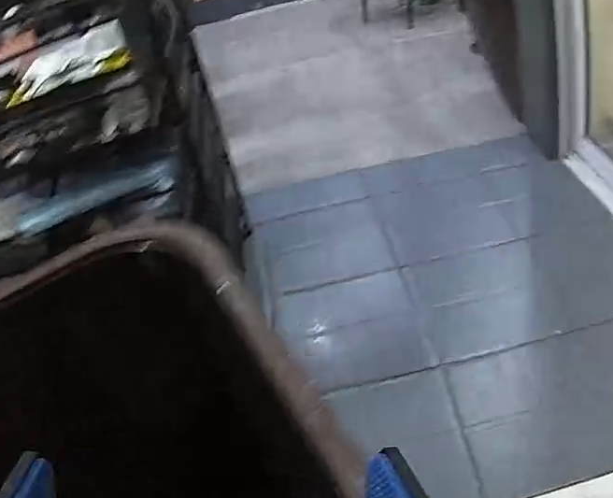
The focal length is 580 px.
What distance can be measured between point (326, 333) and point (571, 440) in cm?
53.6

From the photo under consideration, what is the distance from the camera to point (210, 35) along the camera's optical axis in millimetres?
3709

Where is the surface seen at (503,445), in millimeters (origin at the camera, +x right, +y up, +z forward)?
(336, -311, 877)

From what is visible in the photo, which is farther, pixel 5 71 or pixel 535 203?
pixel 535 203

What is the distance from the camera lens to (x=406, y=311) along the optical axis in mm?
1175

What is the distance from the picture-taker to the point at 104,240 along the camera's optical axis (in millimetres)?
330

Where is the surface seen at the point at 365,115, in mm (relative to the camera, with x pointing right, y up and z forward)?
(236, 512, 2168)

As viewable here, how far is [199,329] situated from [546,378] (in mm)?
819

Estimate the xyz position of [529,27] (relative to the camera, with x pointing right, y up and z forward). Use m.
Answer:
(0.594, 0.581, 1.347)

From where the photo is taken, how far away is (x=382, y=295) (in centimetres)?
122.6

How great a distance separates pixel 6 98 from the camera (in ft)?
1.97

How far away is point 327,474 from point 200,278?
5.58 inches

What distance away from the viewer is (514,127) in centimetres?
188.0

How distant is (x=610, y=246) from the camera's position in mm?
1193

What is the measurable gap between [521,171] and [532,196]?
0.426ft

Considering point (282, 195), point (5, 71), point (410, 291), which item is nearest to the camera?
point (5, 71)

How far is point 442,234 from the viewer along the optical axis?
4.469 ft

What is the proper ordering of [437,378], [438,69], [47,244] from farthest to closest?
1. [438,69]
2. [437,378]
3. [47,244]

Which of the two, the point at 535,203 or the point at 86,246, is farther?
the point at 535,203

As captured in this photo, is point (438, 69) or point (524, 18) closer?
point (524, 18)

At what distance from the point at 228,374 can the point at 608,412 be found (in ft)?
2.65

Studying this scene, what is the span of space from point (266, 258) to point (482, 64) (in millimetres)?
1583

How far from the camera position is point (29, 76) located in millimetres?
600
